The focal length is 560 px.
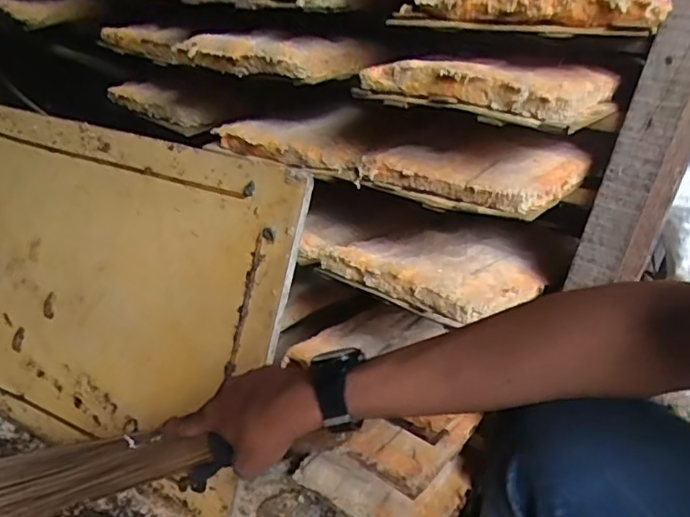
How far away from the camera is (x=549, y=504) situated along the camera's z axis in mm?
325

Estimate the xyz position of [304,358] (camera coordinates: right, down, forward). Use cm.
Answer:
(-5.2, 12.8, 71.6)

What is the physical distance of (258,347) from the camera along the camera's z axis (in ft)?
2.382

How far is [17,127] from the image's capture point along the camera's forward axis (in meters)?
0.945

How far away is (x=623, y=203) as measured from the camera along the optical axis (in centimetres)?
60.4

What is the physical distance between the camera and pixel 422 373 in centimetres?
36.5

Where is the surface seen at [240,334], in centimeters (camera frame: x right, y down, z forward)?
(-13.8, 10.0, 73.7)

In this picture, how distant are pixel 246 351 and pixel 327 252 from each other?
0.584 ft

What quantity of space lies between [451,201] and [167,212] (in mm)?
417

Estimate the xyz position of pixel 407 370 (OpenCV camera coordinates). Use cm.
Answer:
(4.1, 7.5, 37.2)

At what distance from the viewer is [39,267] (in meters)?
0.902

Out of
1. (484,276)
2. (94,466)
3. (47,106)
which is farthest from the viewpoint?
(47,106)

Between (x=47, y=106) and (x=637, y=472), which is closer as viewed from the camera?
(x=637, y=472)

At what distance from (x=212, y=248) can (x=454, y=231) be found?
1.137 feet

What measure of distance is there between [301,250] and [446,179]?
0.235 meters

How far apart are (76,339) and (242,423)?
1.831 ft

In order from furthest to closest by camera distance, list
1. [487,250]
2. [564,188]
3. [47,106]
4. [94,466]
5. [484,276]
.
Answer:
[47,106] > [487,250] > [484,276] > [564,188] > [94,466]

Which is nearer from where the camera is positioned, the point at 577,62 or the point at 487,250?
the point at 577,62

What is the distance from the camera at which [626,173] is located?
0.593 m

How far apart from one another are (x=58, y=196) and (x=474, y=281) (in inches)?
26.05

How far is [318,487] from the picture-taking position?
2.677 feet

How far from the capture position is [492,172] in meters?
0.576

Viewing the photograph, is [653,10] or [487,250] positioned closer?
[653,10]
